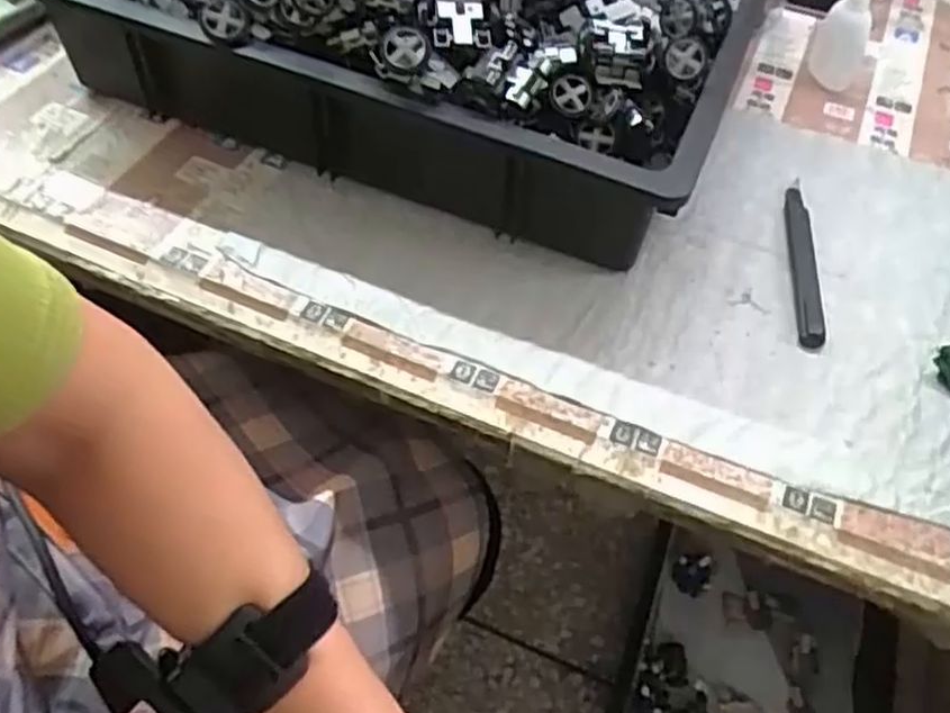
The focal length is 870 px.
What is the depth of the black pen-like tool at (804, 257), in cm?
57.0
